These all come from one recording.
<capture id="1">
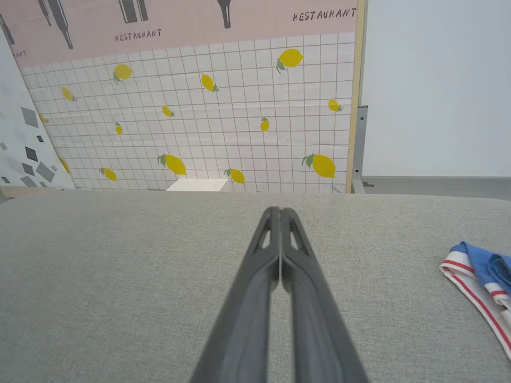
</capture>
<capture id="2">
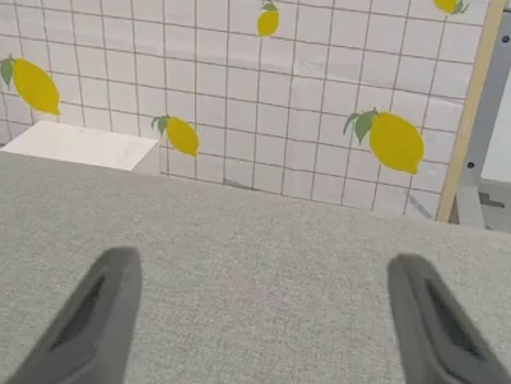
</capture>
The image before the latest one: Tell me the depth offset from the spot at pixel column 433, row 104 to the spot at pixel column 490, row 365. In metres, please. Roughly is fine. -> approximately -0.74 m
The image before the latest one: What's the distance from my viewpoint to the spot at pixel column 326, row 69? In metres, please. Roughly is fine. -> approximately 0.79 m
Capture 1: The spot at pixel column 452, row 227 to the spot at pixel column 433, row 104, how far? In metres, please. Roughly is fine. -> approximately 0.79 m
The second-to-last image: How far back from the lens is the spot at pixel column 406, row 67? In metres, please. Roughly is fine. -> approximately 0.89 m
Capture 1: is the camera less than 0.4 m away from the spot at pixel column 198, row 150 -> no
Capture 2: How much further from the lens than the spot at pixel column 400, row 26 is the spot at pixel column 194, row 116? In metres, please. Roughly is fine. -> approximately 0.15 m
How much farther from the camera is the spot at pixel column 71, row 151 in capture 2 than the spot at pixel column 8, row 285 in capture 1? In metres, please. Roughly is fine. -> 0.66 m
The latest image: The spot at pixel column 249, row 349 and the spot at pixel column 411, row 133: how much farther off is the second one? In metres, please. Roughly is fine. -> approximately 0.61 m
